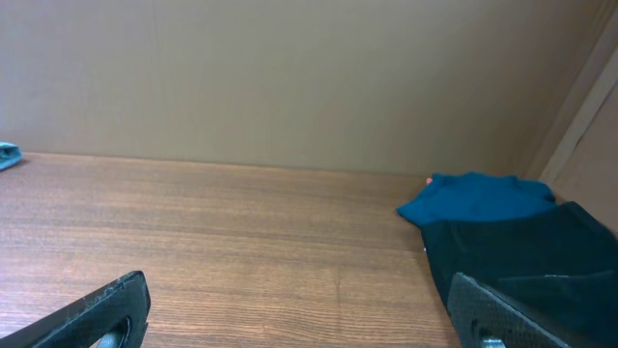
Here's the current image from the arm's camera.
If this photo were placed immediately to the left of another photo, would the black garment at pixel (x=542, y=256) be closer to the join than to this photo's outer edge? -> yes
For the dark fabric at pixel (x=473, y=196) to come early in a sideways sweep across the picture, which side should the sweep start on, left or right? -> right
